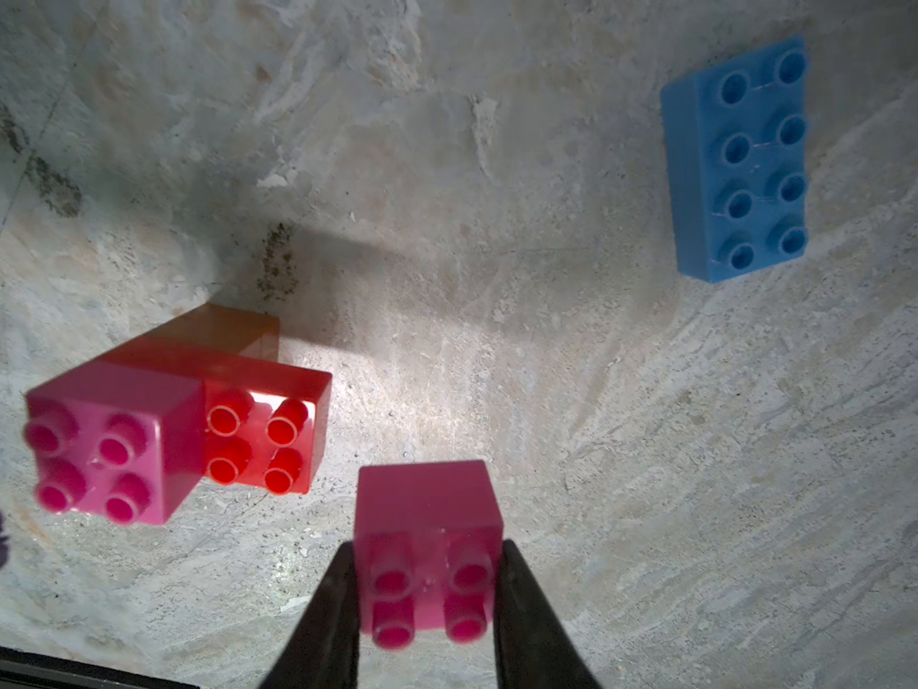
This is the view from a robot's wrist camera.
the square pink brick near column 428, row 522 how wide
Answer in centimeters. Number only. 3.1
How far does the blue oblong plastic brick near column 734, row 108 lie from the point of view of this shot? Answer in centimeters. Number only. 11.5
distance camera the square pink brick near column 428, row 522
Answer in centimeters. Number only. 8.3
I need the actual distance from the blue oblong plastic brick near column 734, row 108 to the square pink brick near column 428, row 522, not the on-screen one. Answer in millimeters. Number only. 140
